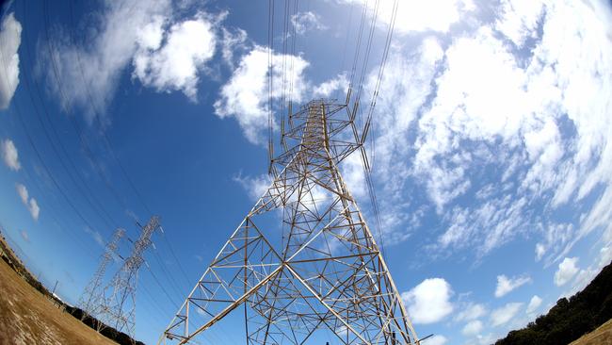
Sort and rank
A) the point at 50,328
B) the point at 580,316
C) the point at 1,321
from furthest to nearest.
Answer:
the point at 580,316 → the point at 50,328 → the point at 1,321

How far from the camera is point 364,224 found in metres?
12.7

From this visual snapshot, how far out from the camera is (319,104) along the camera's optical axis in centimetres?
2134

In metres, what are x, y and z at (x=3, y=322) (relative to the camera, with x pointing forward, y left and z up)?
(7.71, 8.32, -4.13)

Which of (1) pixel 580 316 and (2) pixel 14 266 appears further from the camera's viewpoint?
(1) pixel 580 316

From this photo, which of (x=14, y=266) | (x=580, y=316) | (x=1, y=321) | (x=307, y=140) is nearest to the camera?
(x=1, y=321)

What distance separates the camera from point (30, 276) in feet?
111

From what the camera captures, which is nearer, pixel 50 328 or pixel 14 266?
pixel 50 328

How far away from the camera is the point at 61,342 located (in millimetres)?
9445

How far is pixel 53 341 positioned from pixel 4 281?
4488 mm

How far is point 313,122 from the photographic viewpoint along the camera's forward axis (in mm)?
18594

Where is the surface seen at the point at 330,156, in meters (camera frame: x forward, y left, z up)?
(16.02, -1.37, 0.89)

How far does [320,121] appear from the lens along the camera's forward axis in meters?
18.5

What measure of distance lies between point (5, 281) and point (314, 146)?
1497 cm

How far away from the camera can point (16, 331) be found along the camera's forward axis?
786 cm

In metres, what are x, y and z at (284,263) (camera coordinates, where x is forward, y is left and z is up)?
(12.42, 0.94, -4.02)

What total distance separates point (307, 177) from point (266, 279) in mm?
5625

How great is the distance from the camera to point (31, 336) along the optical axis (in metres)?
8.24

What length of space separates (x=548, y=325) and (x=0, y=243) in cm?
6744

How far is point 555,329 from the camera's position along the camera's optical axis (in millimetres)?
38094

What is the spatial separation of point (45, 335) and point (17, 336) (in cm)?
187

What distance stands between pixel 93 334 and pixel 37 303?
14.5 feet

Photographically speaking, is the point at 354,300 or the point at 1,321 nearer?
the point at 1,321
